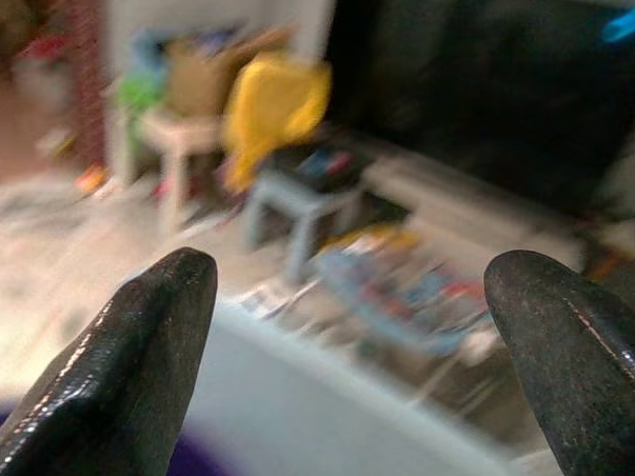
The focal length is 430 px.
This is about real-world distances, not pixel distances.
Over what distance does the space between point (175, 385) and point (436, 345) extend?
84.4cm

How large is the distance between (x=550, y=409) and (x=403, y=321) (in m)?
1.036

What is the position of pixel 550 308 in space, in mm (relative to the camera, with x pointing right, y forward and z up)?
(42, 77, -13)

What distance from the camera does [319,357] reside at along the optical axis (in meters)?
0.316

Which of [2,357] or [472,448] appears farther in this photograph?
[2,357]

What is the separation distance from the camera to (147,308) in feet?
0.223

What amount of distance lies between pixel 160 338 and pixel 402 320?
3.474 feet

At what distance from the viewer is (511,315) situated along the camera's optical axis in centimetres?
9.0

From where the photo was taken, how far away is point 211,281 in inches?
3.79

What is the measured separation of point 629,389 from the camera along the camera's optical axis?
6.0cm

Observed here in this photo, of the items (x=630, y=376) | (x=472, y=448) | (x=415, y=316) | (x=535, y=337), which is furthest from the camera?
(x=415, y=316)

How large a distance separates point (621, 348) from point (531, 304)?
0.81 inches

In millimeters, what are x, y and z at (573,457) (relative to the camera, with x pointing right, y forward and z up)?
(42, 70, -36)

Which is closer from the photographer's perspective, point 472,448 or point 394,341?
point 472,448

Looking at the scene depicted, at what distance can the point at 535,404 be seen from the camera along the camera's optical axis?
8.2cm

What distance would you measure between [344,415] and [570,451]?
0.822ft

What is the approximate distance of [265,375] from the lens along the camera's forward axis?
12.87 inches

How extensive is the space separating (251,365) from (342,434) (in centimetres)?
8.5

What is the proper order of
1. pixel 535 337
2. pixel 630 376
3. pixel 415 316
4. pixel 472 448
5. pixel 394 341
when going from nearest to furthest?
pixel 630 376, pixel 535 337, pixel 472 448, pixel 394 341, pixel 415 316

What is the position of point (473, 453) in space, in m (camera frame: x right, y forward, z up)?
(0.101, 0.278, -0.140)

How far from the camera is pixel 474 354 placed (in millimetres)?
891

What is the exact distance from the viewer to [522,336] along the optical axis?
8.5cm

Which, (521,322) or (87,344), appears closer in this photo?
(87,344)
